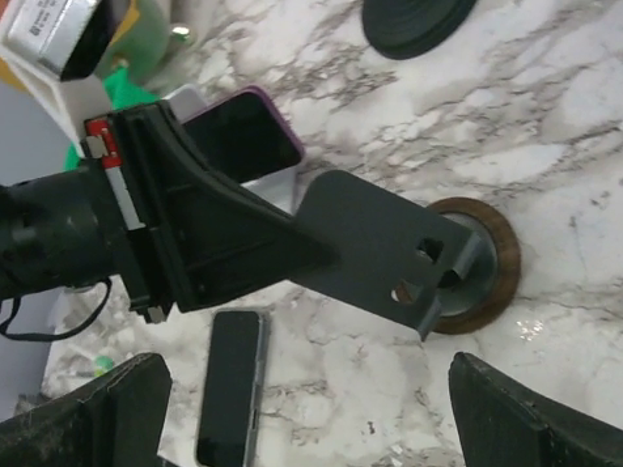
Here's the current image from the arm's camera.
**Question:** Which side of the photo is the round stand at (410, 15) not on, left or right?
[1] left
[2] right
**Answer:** [1] left

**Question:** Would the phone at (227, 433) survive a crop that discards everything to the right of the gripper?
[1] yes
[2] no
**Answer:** [1] yes

